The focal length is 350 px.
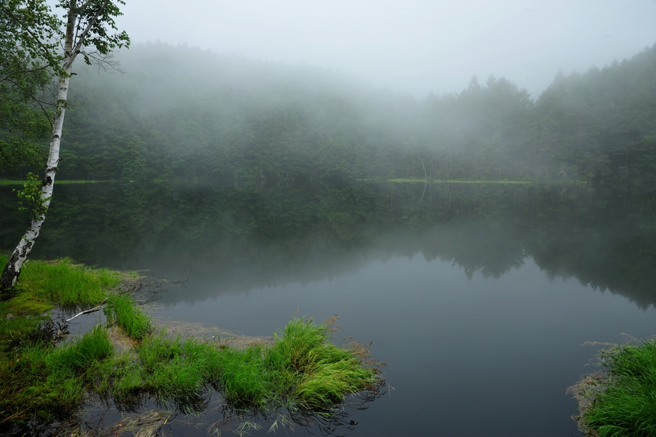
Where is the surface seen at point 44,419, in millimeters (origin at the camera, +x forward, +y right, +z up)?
(5137, -4174, -2962)

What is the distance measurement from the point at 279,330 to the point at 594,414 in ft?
20.7

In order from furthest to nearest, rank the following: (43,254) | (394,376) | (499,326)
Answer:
(43,254)
(499,326)
(394,376)

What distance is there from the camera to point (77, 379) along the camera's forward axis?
19.2ft

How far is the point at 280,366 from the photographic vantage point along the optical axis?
257 inches

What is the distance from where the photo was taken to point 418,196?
48812mm

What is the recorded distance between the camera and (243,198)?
44.2 meters

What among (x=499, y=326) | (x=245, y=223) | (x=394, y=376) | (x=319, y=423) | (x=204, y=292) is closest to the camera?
(x=319, y=423)

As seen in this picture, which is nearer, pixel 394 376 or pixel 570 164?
pixel 394 376

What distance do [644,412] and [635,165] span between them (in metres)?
81.0

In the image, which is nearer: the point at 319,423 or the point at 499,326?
the point at 319,423

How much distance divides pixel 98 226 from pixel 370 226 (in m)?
18.8

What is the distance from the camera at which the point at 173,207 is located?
3428cm

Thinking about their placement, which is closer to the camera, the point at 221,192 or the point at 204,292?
the point at 204,292

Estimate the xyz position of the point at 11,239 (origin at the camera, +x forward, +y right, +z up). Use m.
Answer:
(18.05, -16.36, -1.06)

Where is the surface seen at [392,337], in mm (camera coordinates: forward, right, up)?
(8953, 1652, -3058)

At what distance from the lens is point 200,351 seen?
22.5 ft

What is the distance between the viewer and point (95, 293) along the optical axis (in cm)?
1023

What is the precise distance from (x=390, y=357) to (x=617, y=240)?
2052 centimetres

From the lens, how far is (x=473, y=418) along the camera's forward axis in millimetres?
6000

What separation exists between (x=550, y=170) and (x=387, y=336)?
76.4m

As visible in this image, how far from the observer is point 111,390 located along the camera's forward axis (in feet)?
19.1

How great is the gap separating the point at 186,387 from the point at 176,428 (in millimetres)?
808
